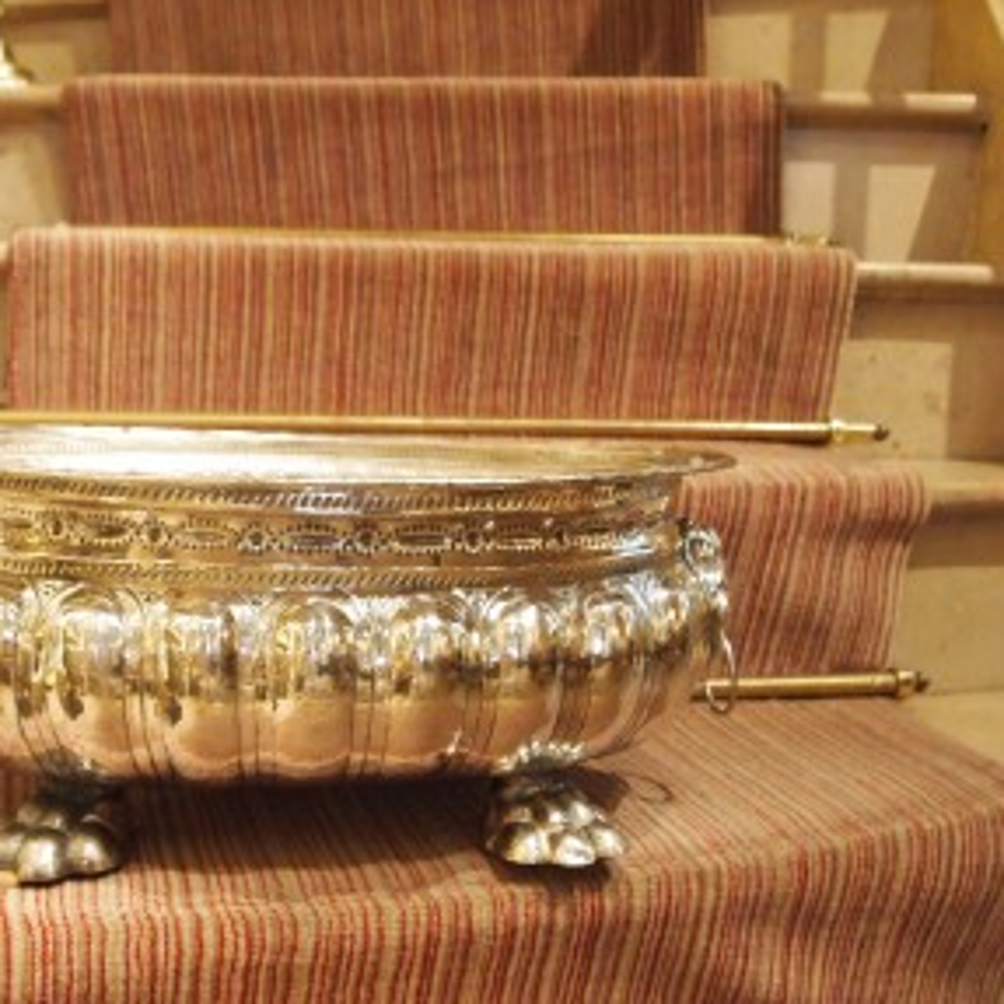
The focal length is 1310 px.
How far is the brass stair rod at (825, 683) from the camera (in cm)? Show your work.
Opposite edges: (699, 689), (928, 681)
True size ~ 17.1 cm
Size in pixels = sqrt((928 - 699)**2 + (689 - 681)**2) = 229 px
Distance from the camera = focal length * true size / size in pixels = 1310 * 17.1 / 229 = 97.8 cm
